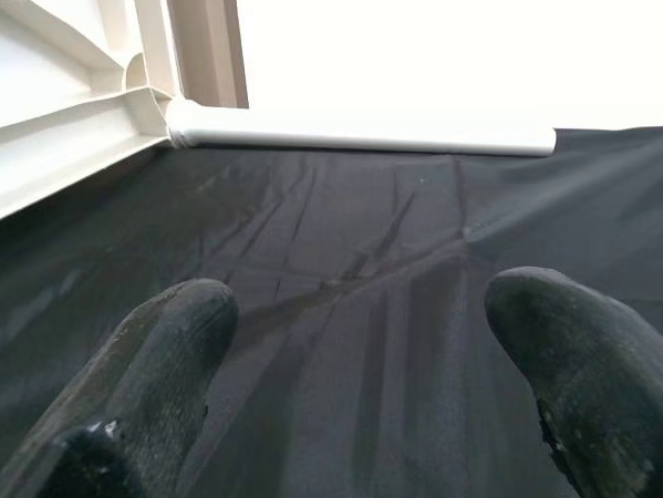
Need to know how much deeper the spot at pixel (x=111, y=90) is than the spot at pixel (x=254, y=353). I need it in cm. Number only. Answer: 15.5
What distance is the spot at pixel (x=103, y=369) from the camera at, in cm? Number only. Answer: 6.4
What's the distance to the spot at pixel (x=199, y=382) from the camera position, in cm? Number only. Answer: 7.8
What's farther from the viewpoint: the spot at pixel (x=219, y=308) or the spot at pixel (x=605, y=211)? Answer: spot at pixel (x=605, y=211)
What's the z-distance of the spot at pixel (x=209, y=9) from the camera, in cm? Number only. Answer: 50.2
